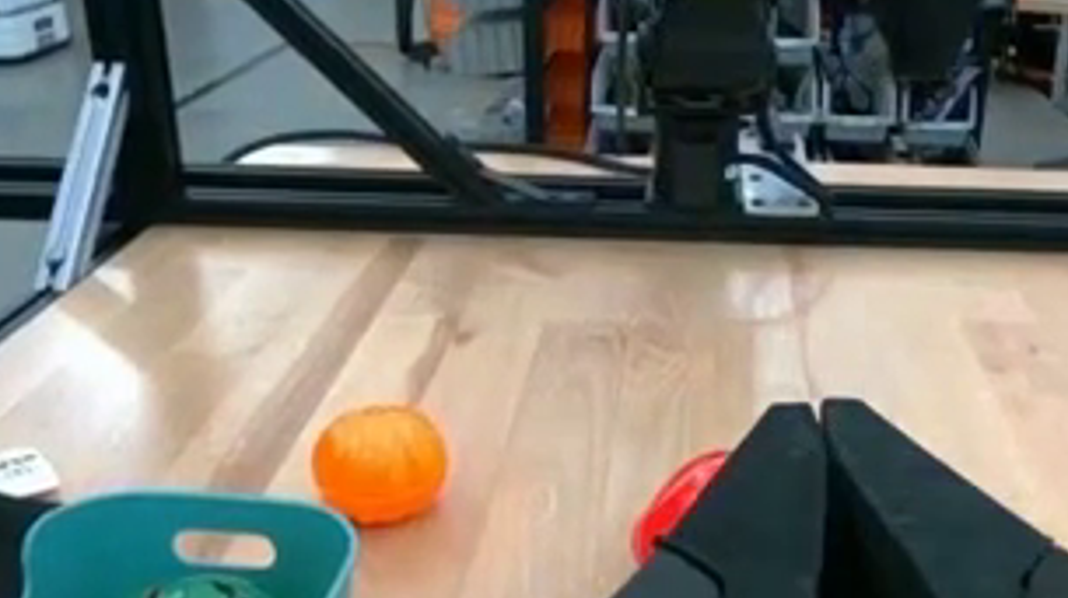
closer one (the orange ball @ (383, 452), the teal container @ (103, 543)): teal container
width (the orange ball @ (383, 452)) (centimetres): 5
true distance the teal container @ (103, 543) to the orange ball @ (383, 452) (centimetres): 11
